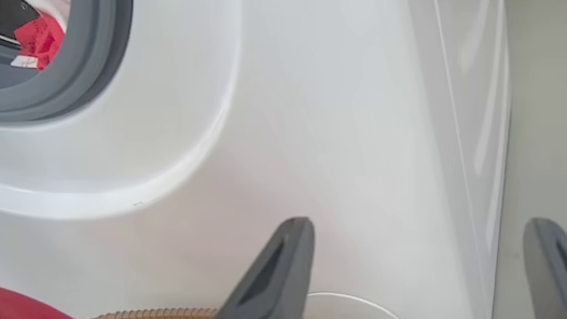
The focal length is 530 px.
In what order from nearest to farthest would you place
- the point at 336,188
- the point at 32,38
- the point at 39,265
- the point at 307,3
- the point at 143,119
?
1. the point at 307,3
2. the point at 336,188
3. the point at 143,119
4. the point at 32,38
5. the point at 39,265

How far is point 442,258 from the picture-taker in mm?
312

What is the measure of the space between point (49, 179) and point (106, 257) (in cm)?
7.2

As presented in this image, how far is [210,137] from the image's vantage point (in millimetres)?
316

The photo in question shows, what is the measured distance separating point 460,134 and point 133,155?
21.4cm

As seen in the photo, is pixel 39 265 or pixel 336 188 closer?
pixel 336 188

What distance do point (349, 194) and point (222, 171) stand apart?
0.255ft

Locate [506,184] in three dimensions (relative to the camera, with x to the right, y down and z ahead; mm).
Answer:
(250, 30, 560)

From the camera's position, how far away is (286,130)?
284mm

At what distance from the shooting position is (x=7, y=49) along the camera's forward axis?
45.2cm

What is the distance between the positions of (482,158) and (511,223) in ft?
0.56

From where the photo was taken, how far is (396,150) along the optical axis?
0.27 metres

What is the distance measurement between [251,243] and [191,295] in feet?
0.35

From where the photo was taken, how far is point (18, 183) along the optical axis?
0.45 metres

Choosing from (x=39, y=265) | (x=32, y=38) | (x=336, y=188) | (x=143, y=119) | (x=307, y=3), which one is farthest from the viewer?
(x=39, y=265)

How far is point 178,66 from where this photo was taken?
0.30 m

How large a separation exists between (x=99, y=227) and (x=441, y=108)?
0.900ft

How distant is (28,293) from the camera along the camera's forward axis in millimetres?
553

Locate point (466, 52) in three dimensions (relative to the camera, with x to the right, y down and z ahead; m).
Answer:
(0.119, -0.071, 0.330)

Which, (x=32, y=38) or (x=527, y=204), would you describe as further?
(x=527, y=204)

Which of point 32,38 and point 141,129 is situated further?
point 32,38

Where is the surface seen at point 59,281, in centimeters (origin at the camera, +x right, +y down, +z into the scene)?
(-19.0, 10.7, 51.1)

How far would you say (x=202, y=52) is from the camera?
0.948 ft
